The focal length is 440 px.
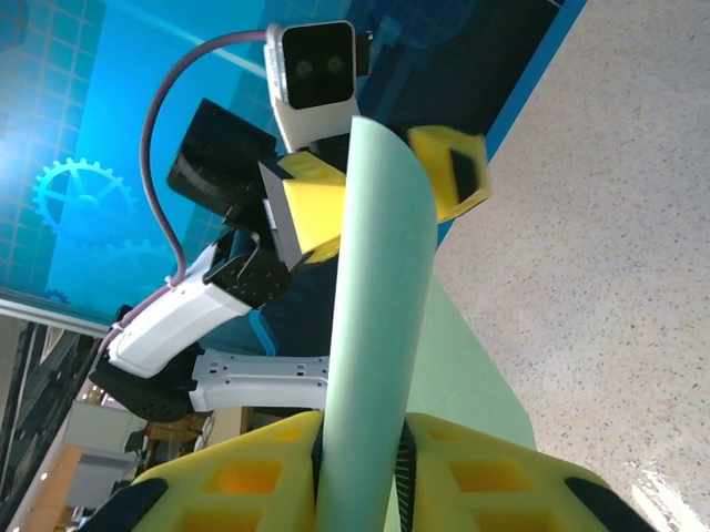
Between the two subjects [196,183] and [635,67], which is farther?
[635,67]

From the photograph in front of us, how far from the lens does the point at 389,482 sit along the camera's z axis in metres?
0.081

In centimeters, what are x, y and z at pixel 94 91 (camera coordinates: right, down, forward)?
(-34.5, -23.6, 56.6)

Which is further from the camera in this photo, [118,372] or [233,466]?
[118,372]

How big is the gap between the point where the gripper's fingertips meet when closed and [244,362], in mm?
461

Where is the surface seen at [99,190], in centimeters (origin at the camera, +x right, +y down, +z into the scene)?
(-37.6, -11.8, 63.0)

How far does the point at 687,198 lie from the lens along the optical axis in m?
0.392

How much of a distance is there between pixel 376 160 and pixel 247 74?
0.610 m

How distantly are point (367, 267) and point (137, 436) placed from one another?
163.77 inches

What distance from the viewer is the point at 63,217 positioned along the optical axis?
63.9 centimetres

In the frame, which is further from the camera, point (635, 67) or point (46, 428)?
point (46, 428)

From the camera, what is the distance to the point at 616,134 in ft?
1.607

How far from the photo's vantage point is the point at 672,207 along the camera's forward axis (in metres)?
0.401

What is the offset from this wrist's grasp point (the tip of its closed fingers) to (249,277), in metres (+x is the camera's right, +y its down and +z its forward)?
(-0.091, -0.029, 0.269)

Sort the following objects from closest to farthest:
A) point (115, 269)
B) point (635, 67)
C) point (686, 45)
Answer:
point (686, 45) < point (635, 67) < point (115, 269)

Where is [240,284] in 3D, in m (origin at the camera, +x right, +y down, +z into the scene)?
(-0.099, 0.012, 0.368)

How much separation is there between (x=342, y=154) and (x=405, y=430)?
19.9 cm

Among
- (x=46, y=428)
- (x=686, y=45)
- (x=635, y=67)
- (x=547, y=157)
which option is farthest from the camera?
(x=46, y=428)

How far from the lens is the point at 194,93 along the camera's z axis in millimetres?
602

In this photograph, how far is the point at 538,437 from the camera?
1.482ft

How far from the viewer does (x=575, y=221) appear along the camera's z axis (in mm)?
504

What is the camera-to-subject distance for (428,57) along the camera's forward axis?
0.693 meters

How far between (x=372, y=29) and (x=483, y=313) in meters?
0.459

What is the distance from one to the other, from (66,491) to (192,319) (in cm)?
439.7

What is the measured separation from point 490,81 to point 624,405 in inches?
21.93

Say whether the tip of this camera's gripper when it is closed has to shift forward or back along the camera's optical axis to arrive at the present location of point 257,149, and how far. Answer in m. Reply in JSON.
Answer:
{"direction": "forward", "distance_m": 0.212}

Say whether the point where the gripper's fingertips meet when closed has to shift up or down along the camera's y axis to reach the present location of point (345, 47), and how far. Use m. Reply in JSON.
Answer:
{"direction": "up", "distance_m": 0.158}
